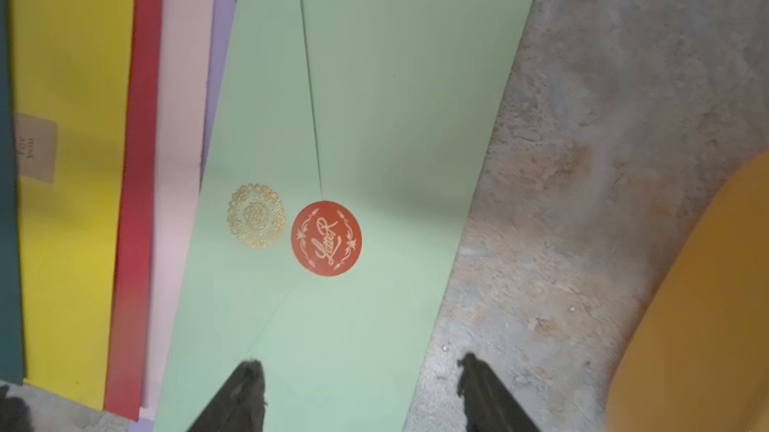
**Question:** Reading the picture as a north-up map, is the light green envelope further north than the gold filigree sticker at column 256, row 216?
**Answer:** yes

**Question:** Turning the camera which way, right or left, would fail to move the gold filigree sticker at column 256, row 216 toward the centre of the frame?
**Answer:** right

